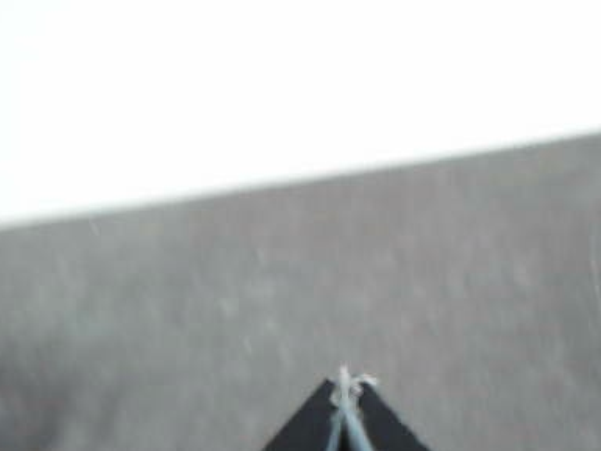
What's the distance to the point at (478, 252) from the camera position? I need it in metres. 0.555 m
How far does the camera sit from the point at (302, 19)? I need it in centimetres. 71.6 cm
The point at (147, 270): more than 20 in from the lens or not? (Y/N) Y
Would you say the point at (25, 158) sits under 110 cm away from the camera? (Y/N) Y
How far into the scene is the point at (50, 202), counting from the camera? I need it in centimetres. 81.9 cm
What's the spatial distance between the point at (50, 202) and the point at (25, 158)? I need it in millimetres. 54 mm
